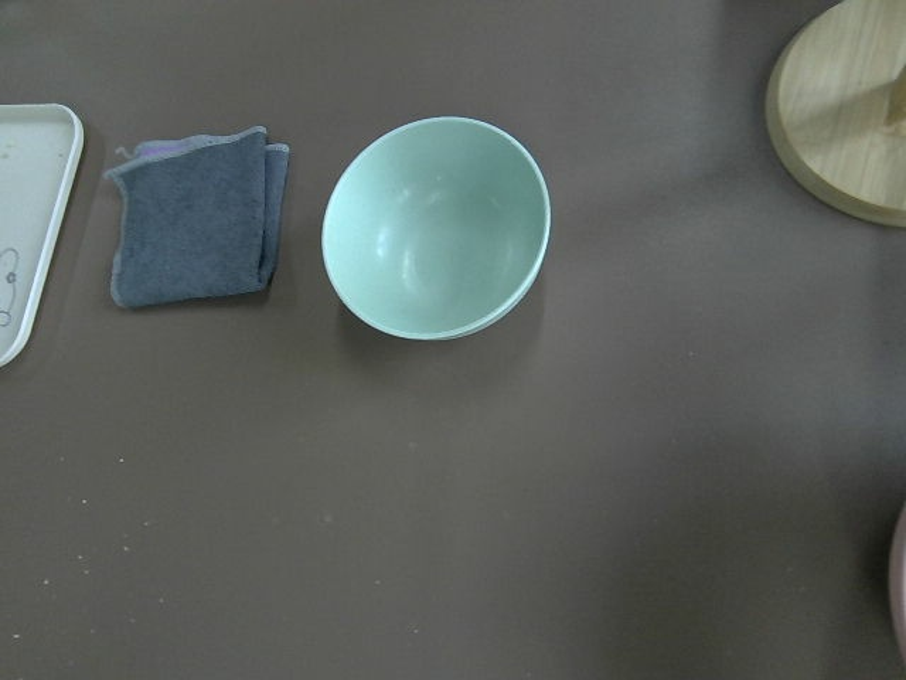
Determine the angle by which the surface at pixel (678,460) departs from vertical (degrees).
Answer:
90 degrees
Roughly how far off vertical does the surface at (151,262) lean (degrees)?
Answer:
89 degrees
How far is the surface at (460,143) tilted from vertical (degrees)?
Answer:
27 degrees
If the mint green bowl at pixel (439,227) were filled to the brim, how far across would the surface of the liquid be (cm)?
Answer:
12.6 centimetres
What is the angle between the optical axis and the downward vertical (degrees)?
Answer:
21 degrees
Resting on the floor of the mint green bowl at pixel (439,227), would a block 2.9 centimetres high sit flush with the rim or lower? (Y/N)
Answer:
Y
